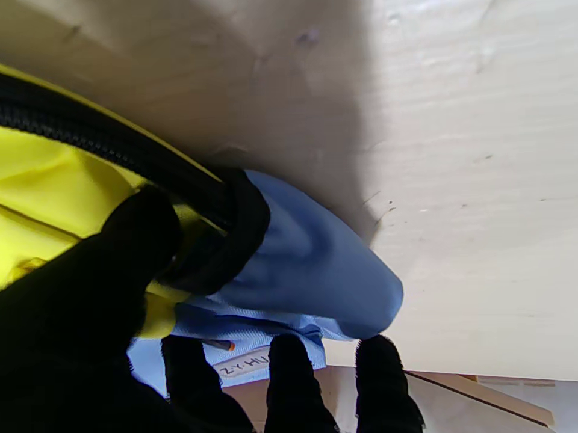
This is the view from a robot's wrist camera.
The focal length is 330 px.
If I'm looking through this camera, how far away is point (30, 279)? Close to 58 mm.
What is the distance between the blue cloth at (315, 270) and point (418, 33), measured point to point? Around 70 mm, point to point.
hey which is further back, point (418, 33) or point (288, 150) Point (288, 150) is further.
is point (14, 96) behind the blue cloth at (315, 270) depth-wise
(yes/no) no
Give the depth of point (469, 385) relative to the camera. That's 445 mm.
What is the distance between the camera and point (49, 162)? Depth: 89 mm.
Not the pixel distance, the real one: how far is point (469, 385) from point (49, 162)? roughly 520 mm
